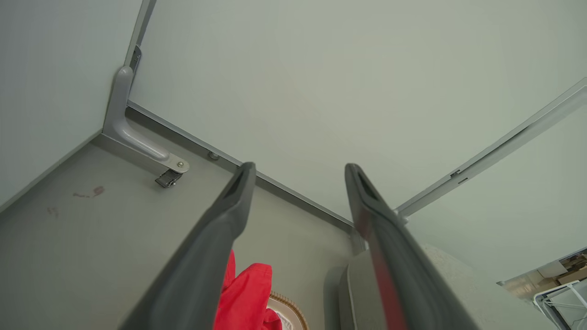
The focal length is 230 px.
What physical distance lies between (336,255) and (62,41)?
2.964 ft

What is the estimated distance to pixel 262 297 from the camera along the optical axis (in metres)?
0.399

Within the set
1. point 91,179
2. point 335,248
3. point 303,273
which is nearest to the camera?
point 91,179

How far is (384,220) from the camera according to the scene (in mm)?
74

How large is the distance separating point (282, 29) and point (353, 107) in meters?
0.271

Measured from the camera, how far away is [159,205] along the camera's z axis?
559mm

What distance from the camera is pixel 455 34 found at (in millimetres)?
488

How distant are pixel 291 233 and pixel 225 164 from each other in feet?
1.111

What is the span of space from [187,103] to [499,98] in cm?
85.0

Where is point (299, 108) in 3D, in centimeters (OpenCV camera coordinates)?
(1.4, -13.1, 61.9)

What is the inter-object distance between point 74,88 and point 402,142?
76.8 centimetres

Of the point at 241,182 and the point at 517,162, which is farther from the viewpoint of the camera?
the point at 517,162

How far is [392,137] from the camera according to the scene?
0.673 meters

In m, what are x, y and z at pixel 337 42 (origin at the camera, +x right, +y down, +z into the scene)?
(0.099, -0.264, 0.517)

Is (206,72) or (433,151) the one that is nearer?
(206,72)

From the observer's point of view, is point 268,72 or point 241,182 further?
point 268,72

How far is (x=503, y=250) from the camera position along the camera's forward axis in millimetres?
1037

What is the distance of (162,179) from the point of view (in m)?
0.556

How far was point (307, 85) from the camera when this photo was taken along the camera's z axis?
579 millimetres

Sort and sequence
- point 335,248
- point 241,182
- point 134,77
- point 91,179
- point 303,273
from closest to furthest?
1. point 241,182
2. point 91,179
3. point 134,77
4. point 303,273
5. point 335,248

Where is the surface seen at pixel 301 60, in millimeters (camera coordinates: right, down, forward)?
(16, -233, 543)

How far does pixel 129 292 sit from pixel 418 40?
2.653 ft

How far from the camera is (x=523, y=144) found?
2.225 feet
